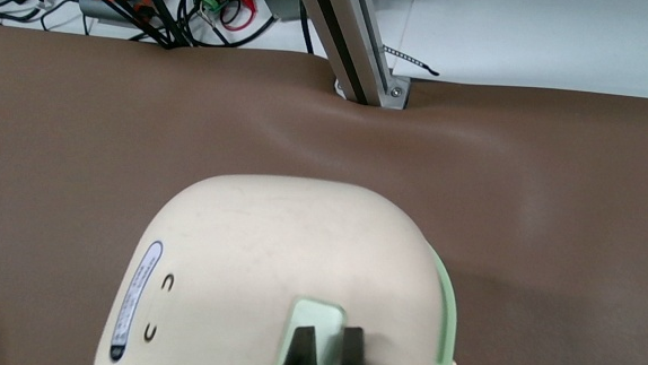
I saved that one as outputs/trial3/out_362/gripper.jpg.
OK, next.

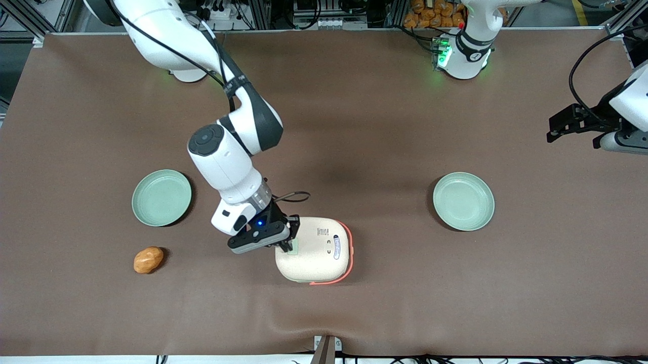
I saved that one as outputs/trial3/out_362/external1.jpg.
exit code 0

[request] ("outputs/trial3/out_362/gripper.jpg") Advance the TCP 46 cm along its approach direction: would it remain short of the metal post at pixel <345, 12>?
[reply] No
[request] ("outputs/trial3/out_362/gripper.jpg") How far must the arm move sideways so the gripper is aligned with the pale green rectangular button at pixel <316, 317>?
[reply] Left 0.8 cm
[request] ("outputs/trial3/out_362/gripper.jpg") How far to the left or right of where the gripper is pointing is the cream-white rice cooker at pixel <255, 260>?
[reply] Left 3.5 cm
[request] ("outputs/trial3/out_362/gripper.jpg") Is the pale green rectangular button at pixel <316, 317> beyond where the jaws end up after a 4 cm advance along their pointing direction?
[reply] No
